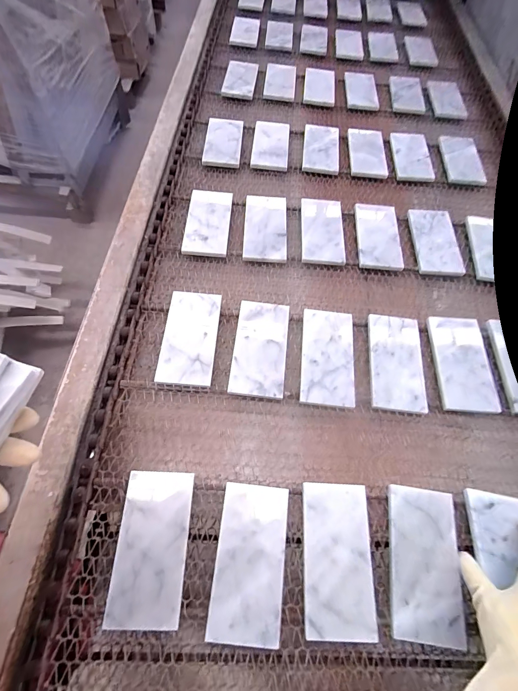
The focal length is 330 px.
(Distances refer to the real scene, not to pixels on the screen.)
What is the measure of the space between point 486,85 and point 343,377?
111.0 cm

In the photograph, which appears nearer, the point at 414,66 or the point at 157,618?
the point at 157,618

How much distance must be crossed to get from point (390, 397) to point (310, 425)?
125 millimetres

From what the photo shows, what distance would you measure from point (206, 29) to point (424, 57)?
70.0 centimetres

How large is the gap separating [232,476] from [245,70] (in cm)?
107.3

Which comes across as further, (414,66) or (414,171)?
(414,66)

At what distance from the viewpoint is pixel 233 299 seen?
1.865ft

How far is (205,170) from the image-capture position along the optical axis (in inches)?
28.71

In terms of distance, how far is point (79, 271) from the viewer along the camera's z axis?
4.993 ft

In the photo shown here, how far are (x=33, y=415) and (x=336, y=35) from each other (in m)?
1.449

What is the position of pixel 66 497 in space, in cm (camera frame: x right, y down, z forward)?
(-24.0, 18.9, 41.2)

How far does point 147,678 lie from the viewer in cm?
39.8

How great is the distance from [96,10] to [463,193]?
2201mm

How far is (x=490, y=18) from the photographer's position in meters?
1.140

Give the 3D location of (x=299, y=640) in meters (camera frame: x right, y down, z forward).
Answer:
(0.045, 0.328, 0.367)

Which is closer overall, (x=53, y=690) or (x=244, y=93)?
(x=53, y=690)

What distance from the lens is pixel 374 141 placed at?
2.618 ft

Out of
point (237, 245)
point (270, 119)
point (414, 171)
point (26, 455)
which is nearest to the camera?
point (26, 455)

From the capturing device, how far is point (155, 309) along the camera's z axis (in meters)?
0.544

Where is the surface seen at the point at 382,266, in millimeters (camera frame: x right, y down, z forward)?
(229, -146, 610)

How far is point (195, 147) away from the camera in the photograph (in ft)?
2.488

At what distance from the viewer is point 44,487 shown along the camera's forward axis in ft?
1.330

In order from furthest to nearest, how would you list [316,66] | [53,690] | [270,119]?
[316,66] > [270,119] > [53,690]
